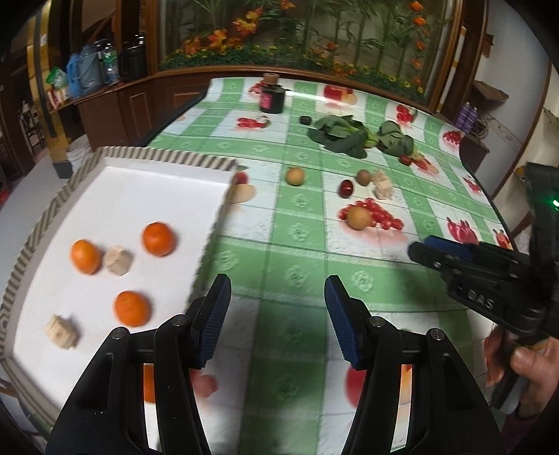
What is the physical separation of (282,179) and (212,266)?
15.2 cm

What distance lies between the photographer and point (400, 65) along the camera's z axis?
0.908 meters

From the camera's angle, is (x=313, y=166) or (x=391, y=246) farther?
(x=313, y=166)

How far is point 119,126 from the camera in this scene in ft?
3.272

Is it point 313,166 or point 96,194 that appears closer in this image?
point 96,194

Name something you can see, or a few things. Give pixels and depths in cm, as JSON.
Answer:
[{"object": "brown round fruit", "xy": [358, 217], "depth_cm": 22.8}, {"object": "white tray", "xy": [115, 196], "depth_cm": 21.9}]

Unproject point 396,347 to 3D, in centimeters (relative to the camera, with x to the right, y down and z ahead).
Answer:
(4.2, 4.2, 5.9)

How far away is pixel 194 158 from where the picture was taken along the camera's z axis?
23.9 cm

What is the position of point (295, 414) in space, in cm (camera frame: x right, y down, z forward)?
(1.4, 13.9, 11.7)

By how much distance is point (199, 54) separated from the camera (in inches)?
34.74

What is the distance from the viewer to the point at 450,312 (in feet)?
0.583

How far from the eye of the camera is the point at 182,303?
0.162 meters

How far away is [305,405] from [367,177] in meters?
0.285

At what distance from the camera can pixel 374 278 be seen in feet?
0.663

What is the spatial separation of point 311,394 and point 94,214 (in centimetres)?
29.9

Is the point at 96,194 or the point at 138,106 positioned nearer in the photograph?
the point at 96,194

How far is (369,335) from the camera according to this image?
0.230 feet

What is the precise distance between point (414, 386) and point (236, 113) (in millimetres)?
504
